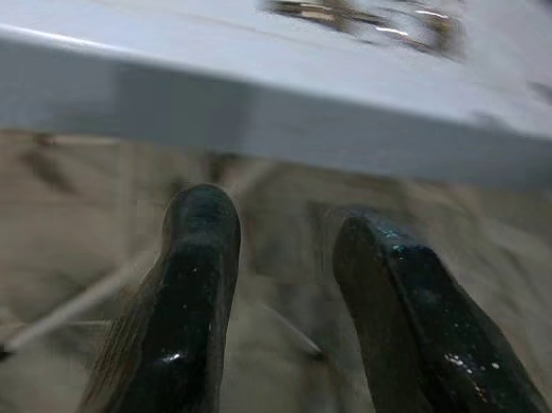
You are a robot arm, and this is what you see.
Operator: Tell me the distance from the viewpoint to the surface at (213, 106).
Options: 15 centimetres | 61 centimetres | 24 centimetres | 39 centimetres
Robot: 15 centimetres
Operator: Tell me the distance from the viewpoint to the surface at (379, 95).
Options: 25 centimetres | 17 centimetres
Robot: 17 centimetres
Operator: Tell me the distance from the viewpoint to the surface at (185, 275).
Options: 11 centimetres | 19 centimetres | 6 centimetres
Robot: 6 centimetres
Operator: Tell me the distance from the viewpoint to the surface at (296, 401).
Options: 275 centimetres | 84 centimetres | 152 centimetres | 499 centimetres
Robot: 84 centimetres
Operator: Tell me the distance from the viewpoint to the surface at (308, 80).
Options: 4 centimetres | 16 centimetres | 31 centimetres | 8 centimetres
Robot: 16 centimetres
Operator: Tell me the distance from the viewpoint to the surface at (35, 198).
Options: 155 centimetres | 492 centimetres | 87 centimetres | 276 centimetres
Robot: 87 centimetres
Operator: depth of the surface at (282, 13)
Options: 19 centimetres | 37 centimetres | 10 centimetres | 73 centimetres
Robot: 19 centimetres
